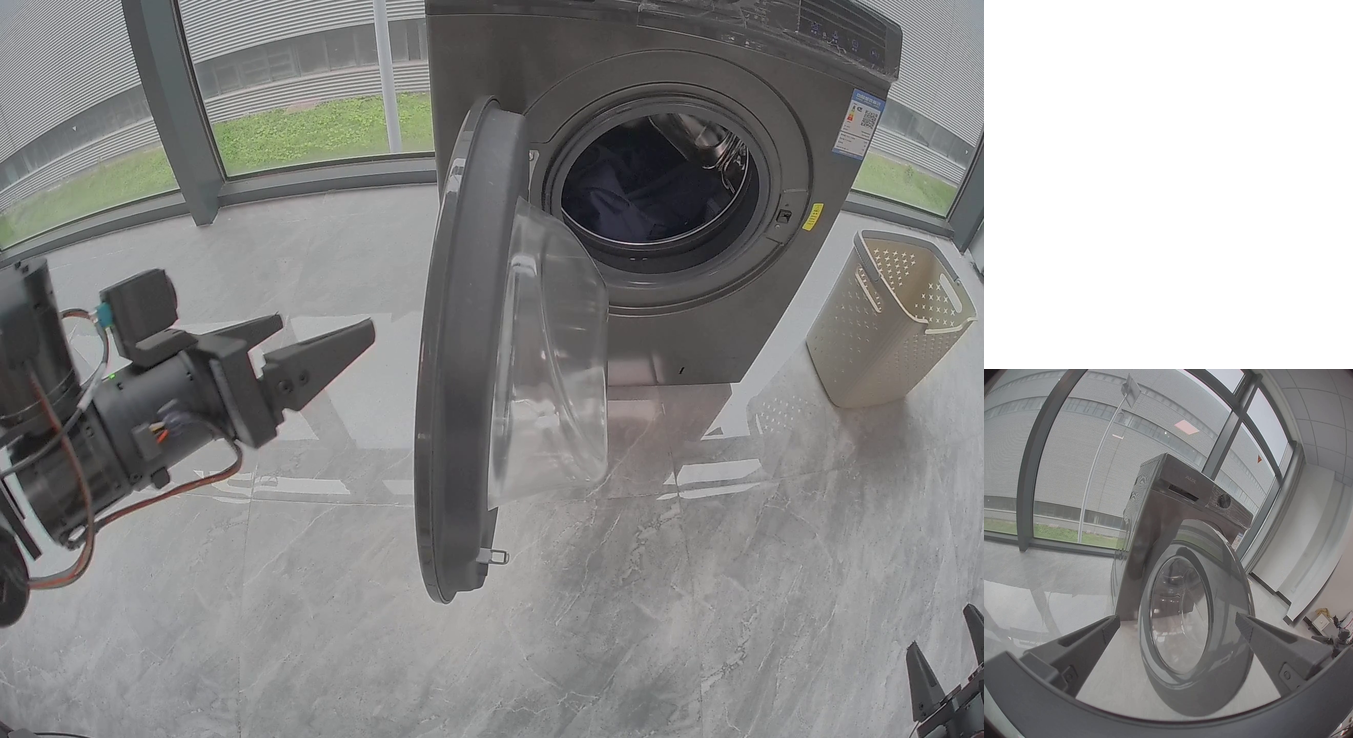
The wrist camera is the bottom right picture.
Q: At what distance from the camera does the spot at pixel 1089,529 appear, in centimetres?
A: 100.7
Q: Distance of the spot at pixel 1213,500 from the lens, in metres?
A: 0.439
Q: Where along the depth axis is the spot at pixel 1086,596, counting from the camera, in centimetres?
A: 69.5
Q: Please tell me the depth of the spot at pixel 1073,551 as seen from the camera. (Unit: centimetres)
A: 96.5
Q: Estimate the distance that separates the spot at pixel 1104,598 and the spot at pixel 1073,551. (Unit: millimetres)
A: 569
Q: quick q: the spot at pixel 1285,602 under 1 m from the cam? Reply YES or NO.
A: NO.
